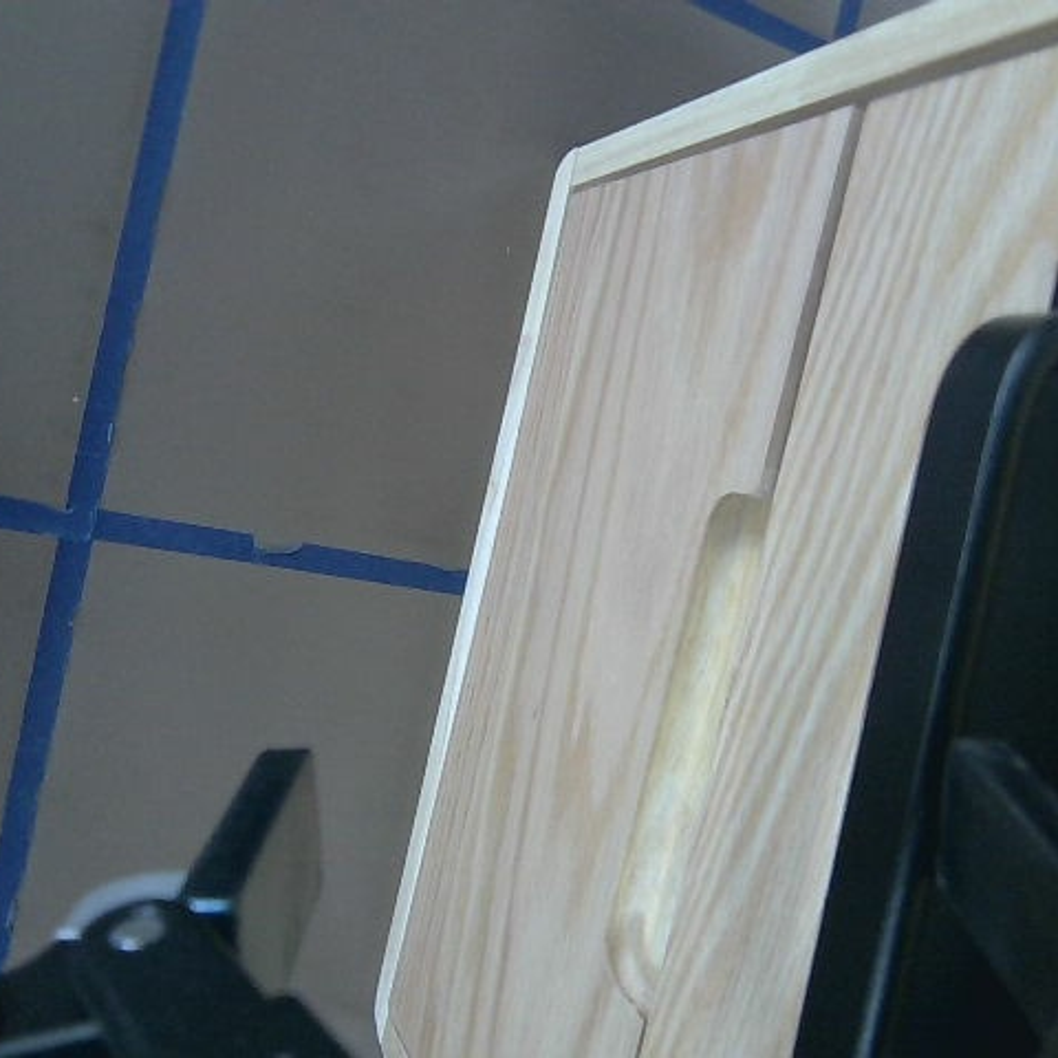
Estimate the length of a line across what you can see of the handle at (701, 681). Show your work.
Real size ≈ 12.5 cm
Edges: (626, 992), (747, 497)
Apparent size = √((747 − 626)² + (992 − 497)²) = 510 px
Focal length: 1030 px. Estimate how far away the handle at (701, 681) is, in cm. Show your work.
Depth = focal length × real size / apparent size = 1030 × 12.5 / 510 = 25.2 cm
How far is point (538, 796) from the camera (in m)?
0.31
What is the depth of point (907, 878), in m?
0.14
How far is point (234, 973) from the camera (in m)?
0.09
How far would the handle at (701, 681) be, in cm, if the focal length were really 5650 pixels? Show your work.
Depth = focal length × real size / apparent size = 5650 × 12.5 / 510 = 138.5 cm
